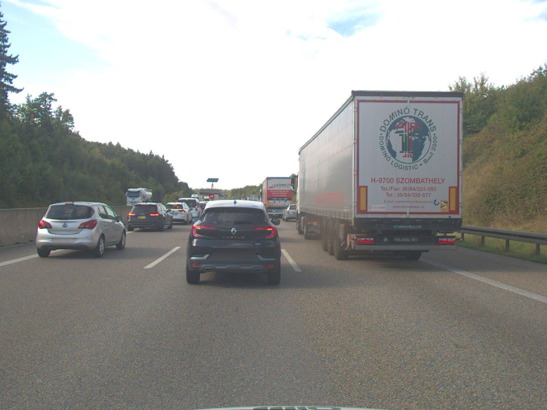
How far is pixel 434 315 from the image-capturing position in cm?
781

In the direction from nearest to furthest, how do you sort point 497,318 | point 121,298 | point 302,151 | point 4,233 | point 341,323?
point 341,323
point 497,318
point 121,298
point 4,233
point 302,151

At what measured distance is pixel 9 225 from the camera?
18693 millimetres

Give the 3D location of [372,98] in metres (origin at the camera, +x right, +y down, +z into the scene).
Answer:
(2.25, -2.31, 12.53)

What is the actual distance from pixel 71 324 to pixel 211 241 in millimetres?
3348

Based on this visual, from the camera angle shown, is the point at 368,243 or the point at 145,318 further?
the point at 368,243

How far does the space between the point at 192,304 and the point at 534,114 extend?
3922 cm

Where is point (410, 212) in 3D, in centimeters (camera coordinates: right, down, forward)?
(313, 17, 1262)

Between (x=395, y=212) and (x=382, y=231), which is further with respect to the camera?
(x=382, y=231)

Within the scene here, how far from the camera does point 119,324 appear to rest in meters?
6.97

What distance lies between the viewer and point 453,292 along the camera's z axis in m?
9.90

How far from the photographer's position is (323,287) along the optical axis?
33.8 feet

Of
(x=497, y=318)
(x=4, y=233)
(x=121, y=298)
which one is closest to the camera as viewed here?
(x=497, y=318)

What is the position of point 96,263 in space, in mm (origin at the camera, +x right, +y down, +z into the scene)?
(-4400, 1397, 13730)

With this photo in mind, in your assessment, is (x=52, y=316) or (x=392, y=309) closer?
(x=52, y=316)

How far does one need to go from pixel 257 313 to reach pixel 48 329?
2.72 metres

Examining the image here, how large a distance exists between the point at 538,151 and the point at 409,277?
20.0 m

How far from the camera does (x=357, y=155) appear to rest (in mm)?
12564

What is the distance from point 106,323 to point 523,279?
862cm

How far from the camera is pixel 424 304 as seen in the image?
340 inches

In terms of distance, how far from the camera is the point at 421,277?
1181 cm

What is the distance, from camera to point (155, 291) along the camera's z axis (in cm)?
958

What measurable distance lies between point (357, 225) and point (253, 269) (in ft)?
11.8
